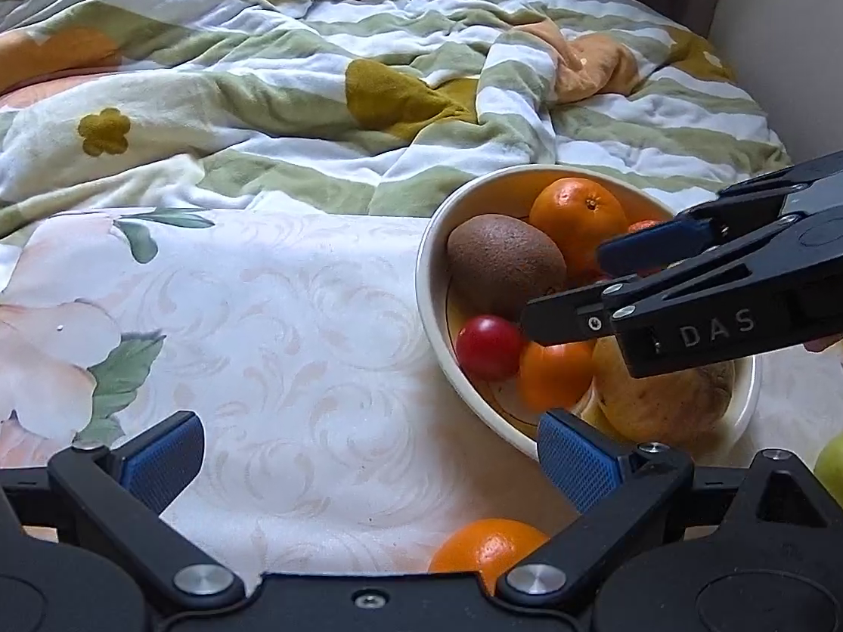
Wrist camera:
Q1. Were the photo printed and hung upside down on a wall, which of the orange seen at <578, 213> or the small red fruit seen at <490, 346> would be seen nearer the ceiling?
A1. the small red fruit

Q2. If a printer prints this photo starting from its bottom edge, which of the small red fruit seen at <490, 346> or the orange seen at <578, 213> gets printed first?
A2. the small red fruit

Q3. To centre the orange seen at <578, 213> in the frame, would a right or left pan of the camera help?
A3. right

